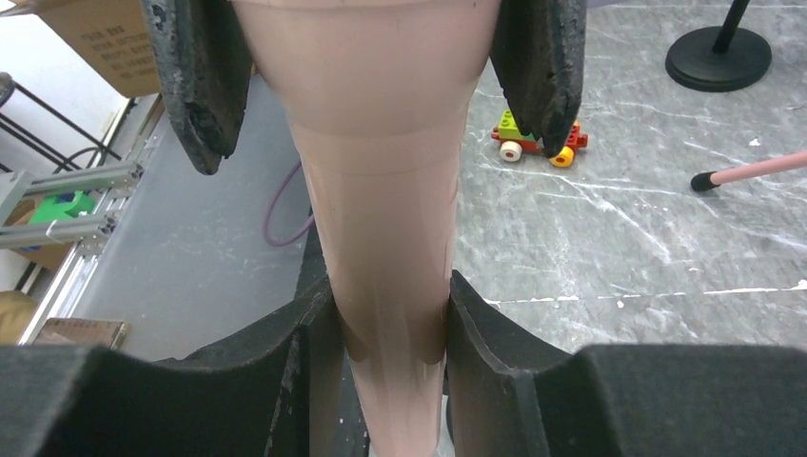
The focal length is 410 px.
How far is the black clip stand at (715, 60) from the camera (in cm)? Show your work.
Real size: about 11.3 cm
Edge pixels: (681, 84), (756, 33)
Apparent size = sqrt((756 - 681)^2 + (84 - 33)^2) = 91 px
Depth = focal length * real size / apparent size = 410 * 11.3 / 91 = 50.9 cm
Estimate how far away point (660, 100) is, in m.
0.538
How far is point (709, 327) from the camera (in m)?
0.384
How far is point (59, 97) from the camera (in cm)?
194.1
